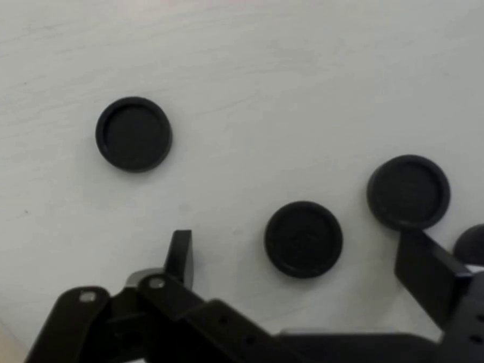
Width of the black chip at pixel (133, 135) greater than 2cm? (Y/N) Y
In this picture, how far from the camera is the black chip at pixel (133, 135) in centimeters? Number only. 16
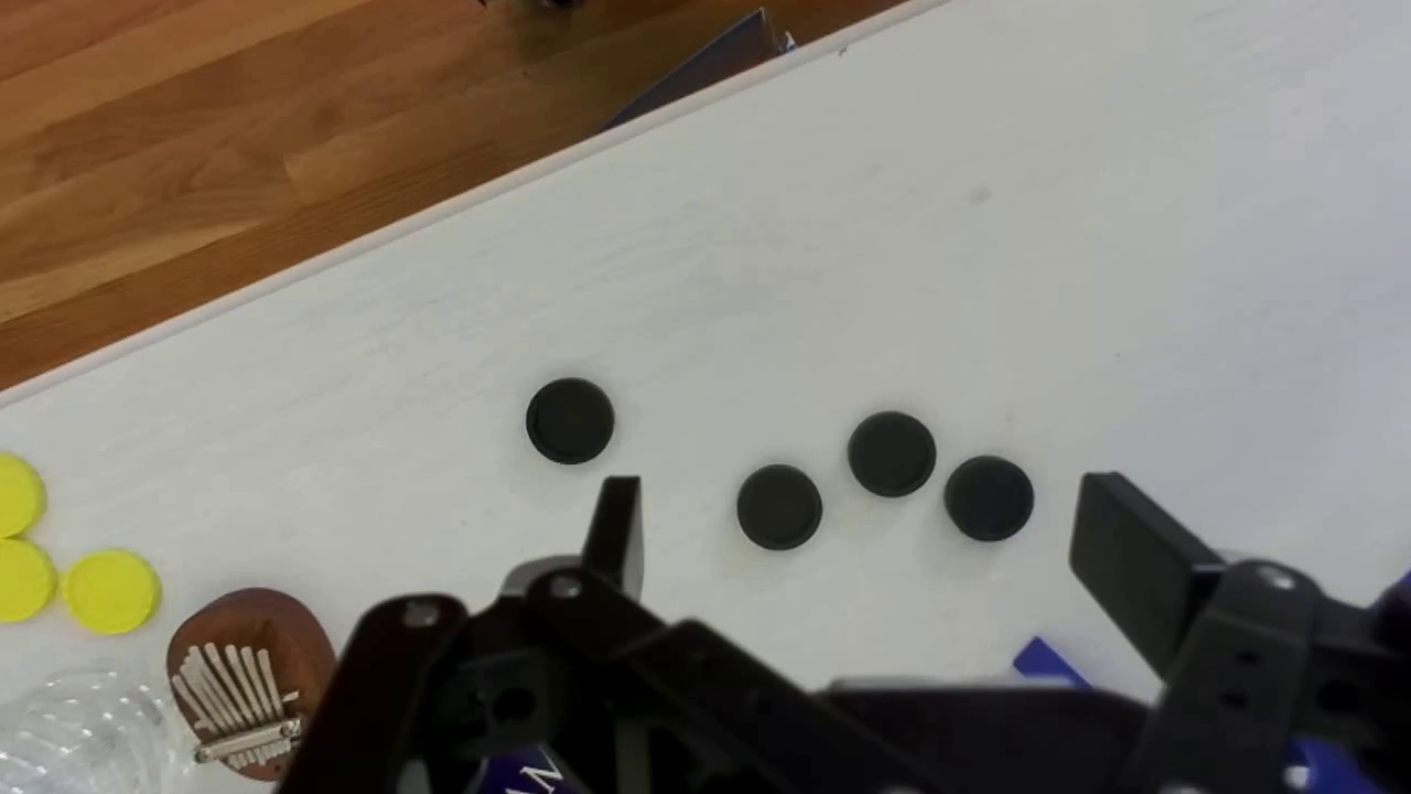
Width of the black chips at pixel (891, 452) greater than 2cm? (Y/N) Y
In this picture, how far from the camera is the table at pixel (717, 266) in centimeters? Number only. 29
